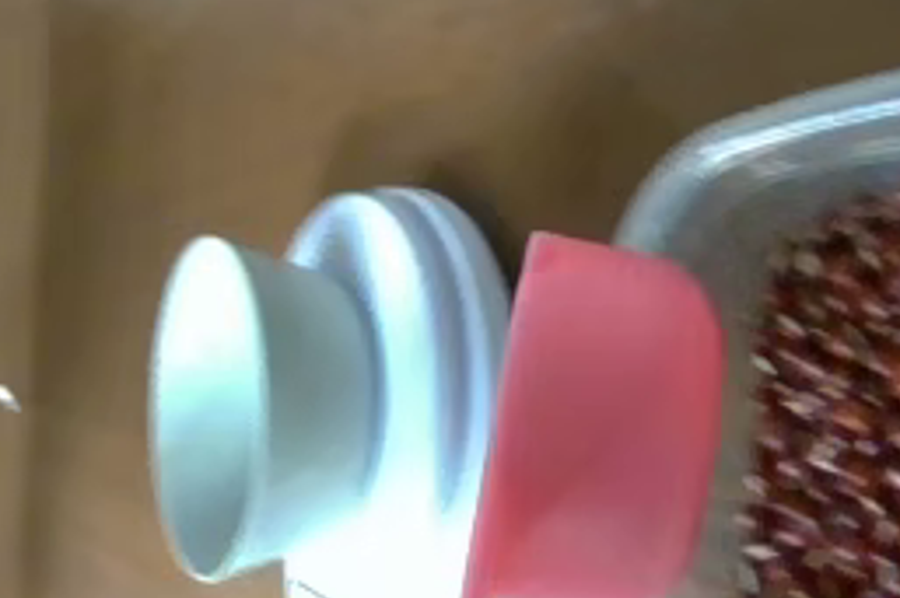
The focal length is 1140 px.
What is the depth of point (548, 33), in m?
0.386
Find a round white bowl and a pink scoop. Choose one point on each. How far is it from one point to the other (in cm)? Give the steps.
Round white bowl: pixel (267, 337), depth: about 36.0 cm
Pink scoop: pixel (611, 389), depth: about 12.2 cm
Gap in the image plane: about 8.3 cm
Depth gap = 36.0 - 12.2 = 23.8 cm
Total distance = sqrt(gap in the image plane^2 + depth gap^2) = sqrt(8.3^2 + 23.8^2) = 25.2 cm
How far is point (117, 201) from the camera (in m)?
0.887
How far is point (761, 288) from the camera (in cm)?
22.5
